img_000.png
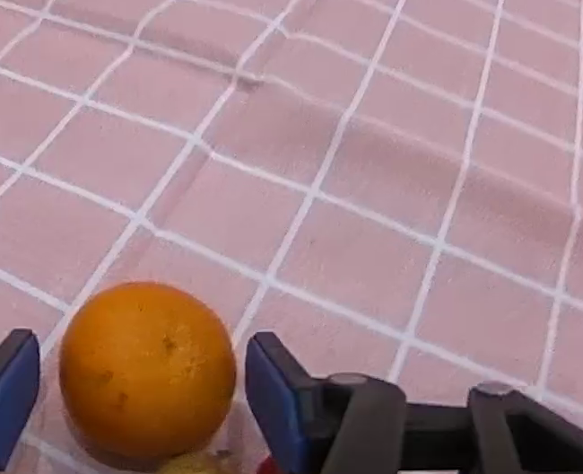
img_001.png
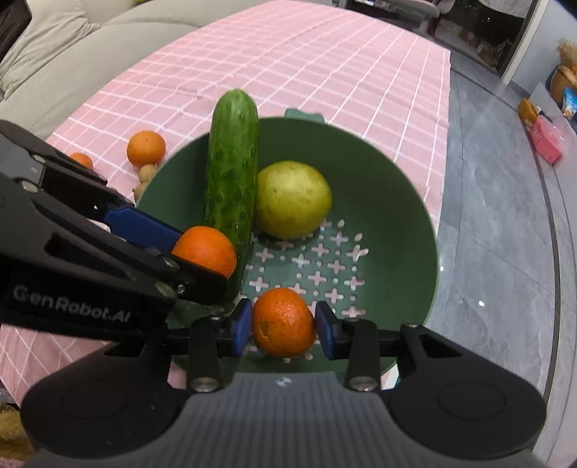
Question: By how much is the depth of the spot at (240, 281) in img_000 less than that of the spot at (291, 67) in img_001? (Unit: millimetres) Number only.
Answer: 175

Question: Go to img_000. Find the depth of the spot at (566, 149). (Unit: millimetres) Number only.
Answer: 258

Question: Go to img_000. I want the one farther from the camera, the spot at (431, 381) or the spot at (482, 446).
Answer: spot at (431, 381)

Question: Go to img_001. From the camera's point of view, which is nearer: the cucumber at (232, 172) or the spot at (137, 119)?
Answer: cucumber at (232, 172)

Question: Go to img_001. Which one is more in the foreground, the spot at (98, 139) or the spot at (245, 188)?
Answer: spot at (245, 188)

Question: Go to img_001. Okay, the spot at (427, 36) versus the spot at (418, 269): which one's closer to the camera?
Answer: spot at (418, 269)

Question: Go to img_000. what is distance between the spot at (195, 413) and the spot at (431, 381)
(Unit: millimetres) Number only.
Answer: 77

